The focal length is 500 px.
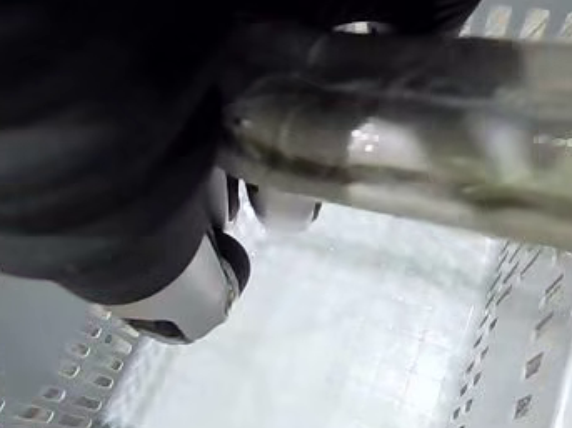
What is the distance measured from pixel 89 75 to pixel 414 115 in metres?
0.035

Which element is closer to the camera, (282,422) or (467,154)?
(467,154)

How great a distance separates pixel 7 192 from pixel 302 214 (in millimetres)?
73

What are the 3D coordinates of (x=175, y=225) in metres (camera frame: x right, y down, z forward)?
(-0.015, 0.002, 0.068)

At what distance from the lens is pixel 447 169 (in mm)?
58

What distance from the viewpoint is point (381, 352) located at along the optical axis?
32.2 centimetres

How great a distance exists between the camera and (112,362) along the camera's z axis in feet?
1.054

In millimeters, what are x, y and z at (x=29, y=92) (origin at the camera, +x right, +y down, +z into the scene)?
(-24, -11, 44)

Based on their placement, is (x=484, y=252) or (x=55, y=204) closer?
(x=55, y=204)

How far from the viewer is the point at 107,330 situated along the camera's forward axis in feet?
1.014

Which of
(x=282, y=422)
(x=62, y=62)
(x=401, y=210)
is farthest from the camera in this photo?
(x=282, y=422)

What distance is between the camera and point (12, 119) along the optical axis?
46mm

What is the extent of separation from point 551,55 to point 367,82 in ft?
0.061

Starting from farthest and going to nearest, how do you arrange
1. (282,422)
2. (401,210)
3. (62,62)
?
(282,422) → (401,210) → (62,62)

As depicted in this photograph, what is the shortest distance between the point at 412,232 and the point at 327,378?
0.361 ft

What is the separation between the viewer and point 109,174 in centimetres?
5.4

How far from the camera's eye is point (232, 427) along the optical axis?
0.319m

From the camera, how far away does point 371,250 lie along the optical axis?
0.348 meters

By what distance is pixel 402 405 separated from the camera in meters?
0.310

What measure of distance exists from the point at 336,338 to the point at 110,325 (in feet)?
0.474

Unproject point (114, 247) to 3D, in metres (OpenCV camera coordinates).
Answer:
(-0.022, 0.004, 0.063)

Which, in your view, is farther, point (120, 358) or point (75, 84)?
point (120, 358)
